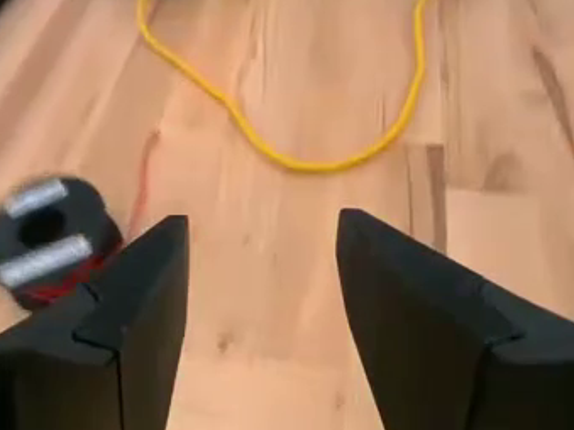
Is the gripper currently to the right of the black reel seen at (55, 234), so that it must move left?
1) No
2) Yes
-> 2)
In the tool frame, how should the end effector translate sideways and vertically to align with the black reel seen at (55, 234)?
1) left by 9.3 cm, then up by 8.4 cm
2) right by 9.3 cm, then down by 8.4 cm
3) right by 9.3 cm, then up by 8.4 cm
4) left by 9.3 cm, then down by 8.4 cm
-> 4)
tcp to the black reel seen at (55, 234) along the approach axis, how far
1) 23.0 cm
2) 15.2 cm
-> 2)
